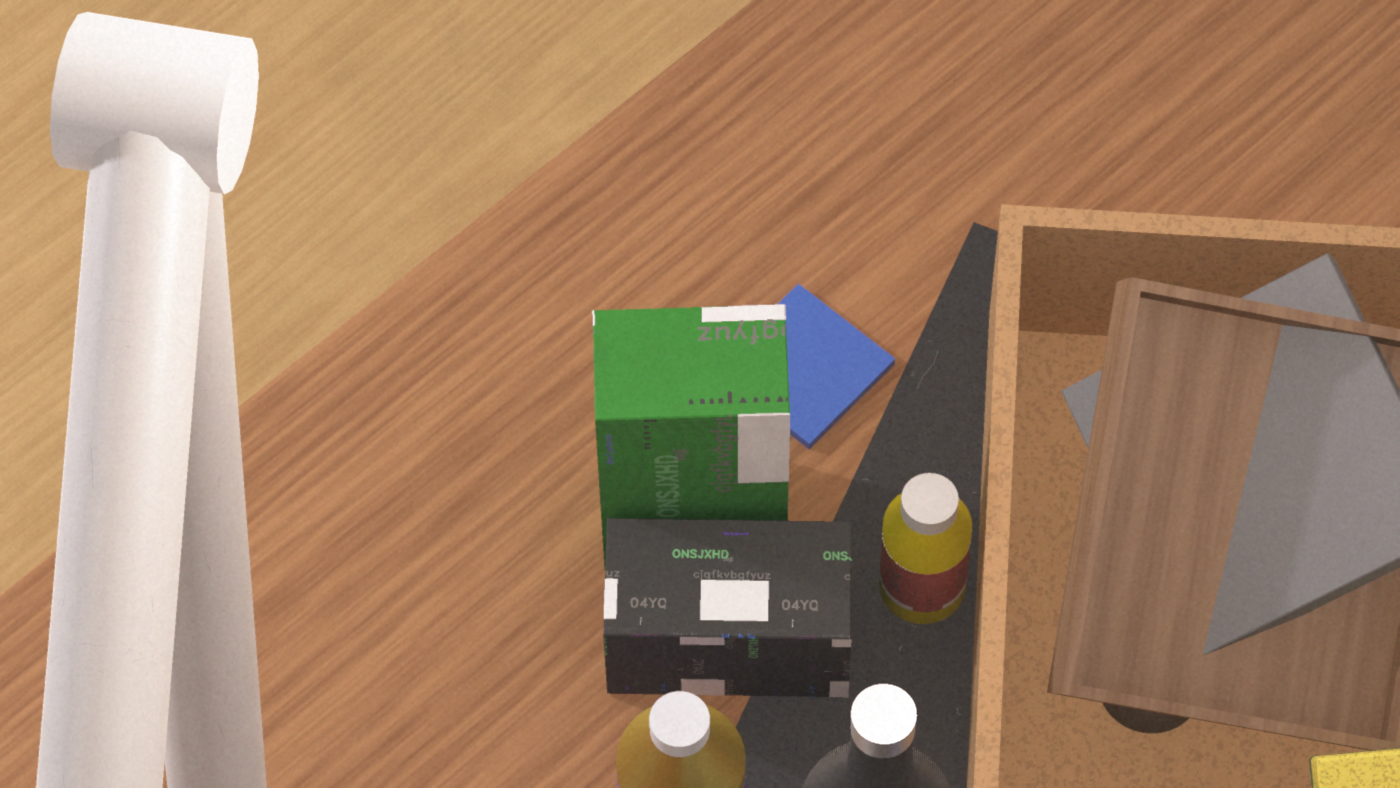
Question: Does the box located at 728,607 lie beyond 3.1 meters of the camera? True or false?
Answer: false

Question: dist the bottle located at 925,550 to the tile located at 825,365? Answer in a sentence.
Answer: My estimate is 0.18 meters.

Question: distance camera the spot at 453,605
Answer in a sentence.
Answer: That's 2.34 meters.

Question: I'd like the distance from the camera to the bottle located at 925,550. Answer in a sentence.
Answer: Its depth is about 2.26 meters.

